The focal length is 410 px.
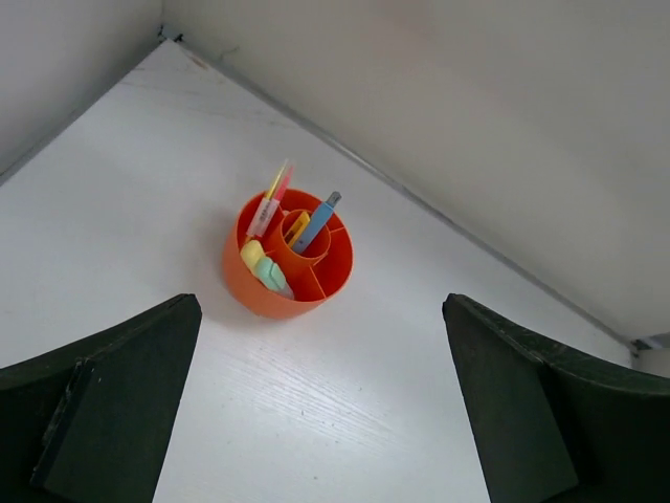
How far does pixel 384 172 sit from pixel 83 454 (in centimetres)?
71.1

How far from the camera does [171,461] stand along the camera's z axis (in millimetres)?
414

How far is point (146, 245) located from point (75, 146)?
0.497 ft

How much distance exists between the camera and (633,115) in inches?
21.52

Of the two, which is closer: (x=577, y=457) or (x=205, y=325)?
(x=577, y=457)

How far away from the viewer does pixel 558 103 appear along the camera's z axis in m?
0.565

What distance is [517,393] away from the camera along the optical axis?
91mm

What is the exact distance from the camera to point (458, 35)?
1.756ft

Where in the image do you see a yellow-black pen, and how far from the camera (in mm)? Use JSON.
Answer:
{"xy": [298, 226], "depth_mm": 483}

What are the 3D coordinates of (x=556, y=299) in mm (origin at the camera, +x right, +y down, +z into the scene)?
(453, 86, 844)

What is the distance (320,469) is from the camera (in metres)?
0.481

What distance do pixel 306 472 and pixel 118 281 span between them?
0.306m

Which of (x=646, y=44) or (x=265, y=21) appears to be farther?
(x=265, y=21)

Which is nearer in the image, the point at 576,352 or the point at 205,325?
the point at 576,352

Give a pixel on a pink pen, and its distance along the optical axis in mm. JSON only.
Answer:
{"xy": [269, 205], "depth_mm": 480}

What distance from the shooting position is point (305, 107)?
701mm

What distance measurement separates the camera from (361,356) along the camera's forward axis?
56.9 cm

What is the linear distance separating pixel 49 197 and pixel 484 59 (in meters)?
0.568

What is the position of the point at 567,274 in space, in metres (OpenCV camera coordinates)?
(0.467, 0.034, 0.827)
